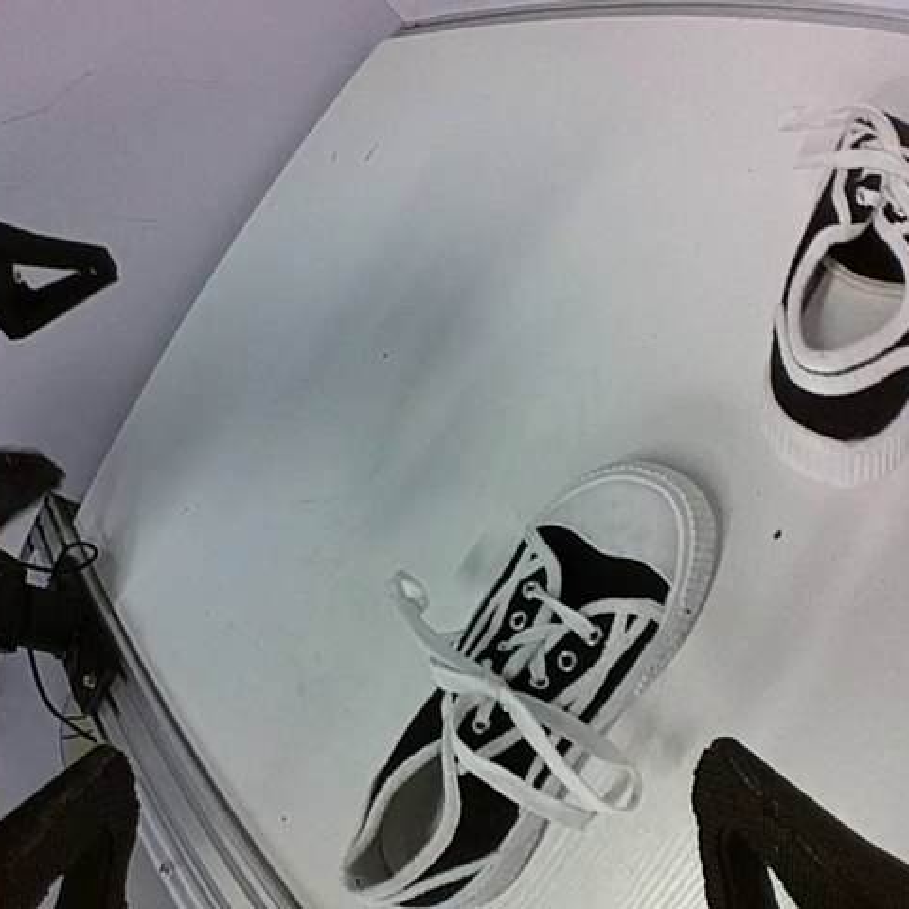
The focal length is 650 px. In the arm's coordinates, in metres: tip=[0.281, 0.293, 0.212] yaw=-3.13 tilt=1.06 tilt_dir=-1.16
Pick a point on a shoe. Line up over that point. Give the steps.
Shoe: at (904, 213)
Spot straight below the gripper: (701, 753)
Offset right in the image ≈ 0.149 m
Offset up in the image ≈ 0.189 m
Image right, in the arm's axes = (cos(yaw), sin(yaw)) = (cos(-3.13), sin(-3.13)) = (-1.000, -0.012)
Image up, in the arm's axes = (-sin(yaw), cos(yaw)) = (0.012, -1.000)
Move = offset right × image right + offset up × image up = 0.149 × (-1.000, -0.012) + 0.189 × (0.012, -1.000) = (-0.147, -0.191) m
Goal = tip + move = (0.281, 0.293) + (-0.147, -0.191) = (0.134, 0.102) m
Distance to move = √((-0.147)² + (-0.191)²) = 0.241 m
Already lined up (within 0.02 m)? 0.241 ≥ 0.02, so no
